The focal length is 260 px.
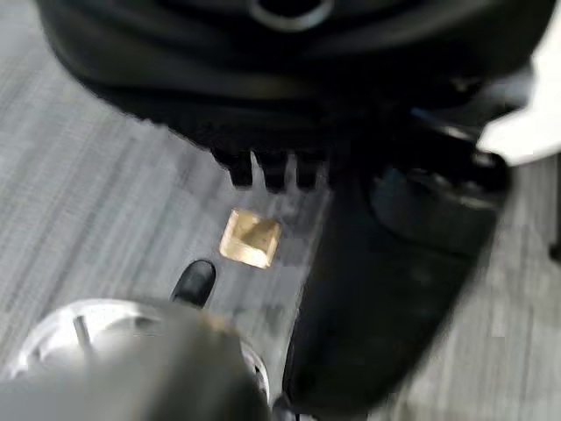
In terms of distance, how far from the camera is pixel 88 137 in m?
0.60

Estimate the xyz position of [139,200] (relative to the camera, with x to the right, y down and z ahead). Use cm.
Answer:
(-34.3, -4.7, 59.3)

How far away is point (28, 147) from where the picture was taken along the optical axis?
0.58 meters

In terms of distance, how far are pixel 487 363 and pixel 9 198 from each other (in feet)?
3.78

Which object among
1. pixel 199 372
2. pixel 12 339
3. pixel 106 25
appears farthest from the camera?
pixel 12 339

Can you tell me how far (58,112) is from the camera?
60.7 cm

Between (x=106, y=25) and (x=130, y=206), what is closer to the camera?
(x=106, y=25)

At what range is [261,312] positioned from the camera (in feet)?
1.92

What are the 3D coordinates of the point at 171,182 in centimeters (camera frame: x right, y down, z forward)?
(-28.1, -8.9, 61.0)

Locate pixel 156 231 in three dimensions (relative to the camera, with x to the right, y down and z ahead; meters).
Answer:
(-0.302, 0.021, 0.586)

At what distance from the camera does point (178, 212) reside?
60.0cm

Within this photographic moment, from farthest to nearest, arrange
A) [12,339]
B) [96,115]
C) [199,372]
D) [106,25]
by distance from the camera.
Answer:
[96,115], [12,339], [199,372], [106,25]

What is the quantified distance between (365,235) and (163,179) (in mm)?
644

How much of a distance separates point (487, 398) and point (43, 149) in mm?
1175

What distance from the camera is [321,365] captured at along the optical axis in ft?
0.25

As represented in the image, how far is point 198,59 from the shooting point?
4.5 cm

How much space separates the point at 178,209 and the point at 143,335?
58.2 cm

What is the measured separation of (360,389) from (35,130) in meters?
0.83

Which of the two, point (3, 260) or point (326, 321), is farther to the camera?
point (3, 260)

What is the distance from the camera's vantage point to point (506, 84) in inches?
2.08

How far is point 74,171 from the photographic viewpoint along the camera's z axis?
1.924 feet

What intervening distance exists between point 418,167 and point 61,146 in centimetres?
78.3
